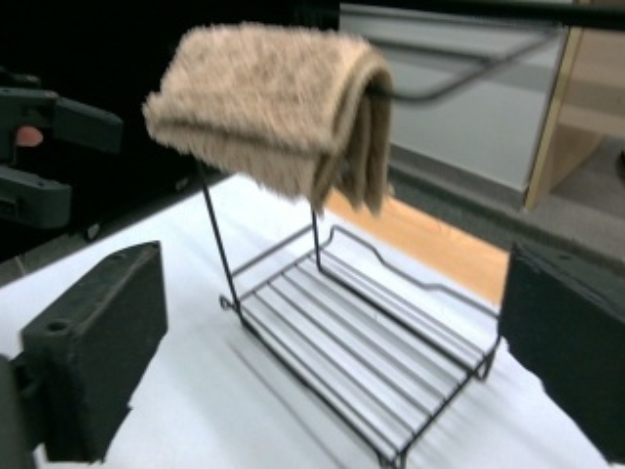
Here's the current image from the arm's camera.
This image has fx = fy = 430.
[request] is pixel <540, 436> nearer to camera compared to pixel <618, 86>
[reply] Yes
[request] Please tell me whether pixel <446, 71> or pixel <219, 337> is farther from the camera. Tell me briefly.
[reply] Pixel <446, 71> lies farther out.
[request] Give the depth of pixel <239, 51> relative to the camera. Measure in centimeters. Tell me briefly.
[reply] 18.3 cm or so.
